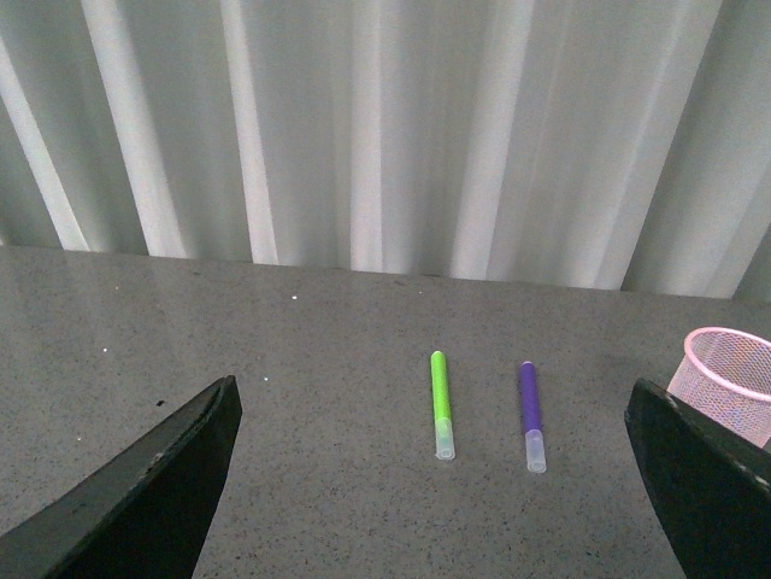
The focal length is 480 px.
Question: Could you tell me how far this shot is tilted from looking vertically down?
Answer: 60°

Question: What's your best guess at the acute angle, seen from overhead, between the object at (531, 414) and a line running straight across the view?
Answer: 80°

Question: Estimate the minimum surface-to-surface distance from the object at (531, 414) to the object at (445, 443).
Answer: 6.4cm

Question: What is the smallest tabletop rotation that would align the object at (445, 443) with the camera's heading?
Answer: 0°

